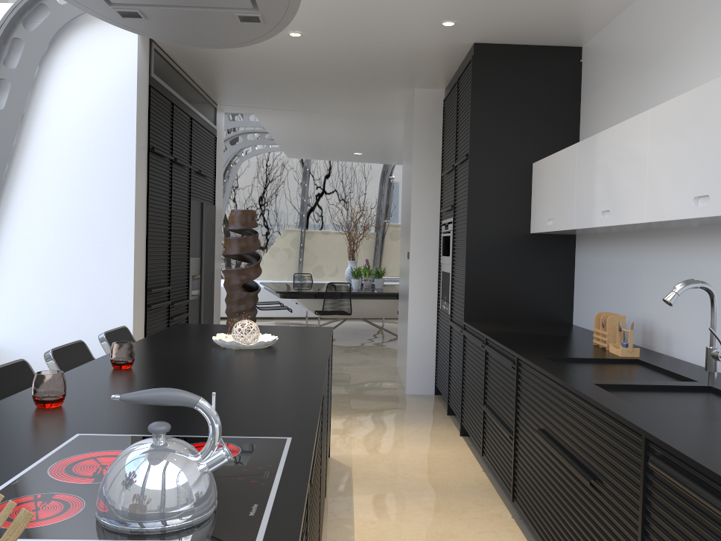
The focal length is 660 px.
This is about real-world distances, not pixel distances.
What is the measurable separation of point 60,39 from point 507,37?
3162 millimetres

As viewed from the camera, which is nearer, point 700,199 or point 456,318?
point 700,199

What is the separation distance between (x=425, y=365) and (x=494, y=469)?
2.51 meters

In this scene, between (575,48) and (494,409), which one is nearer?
(494,409)

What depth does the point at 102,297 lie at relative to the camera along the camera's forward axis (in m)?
4.73

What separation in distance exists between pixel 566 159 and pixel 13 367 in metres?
3.23

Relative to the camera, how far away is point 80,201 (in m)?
4.71

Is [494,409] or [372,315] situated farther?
[372,315]

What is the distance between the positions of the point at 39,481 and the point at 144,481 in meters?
0.36

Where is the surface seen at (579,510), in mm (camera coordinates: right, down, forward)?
(813, 888, 2440)

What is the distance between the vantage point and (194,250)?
6351mm

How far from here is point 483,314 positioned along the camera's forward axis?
4.87 m

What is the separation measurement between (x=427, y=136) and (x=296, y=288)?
435 centimetres

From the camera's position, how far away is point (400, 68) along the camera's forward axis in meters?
5.58

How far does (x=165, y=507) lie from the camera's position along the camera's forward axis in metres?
1.17

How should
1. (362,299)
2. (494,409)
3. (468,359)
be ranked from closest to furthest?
(494,409)
(468,359)
(362,299)

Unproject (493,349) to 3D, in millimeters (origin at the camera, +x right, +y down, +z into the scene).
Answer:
(781, 466, 3872)

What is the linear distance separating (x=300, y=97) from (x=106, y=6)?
5.22 m

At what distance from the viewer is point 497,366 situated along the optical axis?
3.84m

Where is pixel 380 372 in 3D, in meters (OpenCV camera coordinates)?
(0.22, 1.14, 7.38)

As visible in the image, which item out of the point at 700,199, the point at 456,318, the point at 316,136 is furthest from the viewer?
the point at 316,136

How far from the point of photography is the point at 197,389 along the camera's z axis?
7.63 ft

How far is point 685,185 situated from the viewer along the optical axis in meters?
2.64
